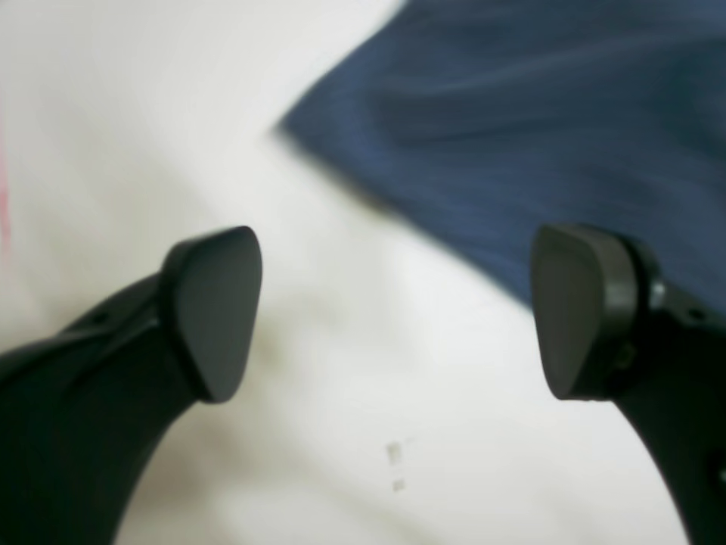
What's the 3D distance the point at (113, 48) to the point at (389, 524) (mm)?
~370 millimetres

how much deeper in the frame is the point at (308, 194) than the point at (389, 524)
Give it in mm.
~53 millimetres

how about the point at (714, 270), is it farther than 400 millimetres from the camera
No

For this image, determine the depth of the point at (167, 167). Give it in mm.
~296 millimetres

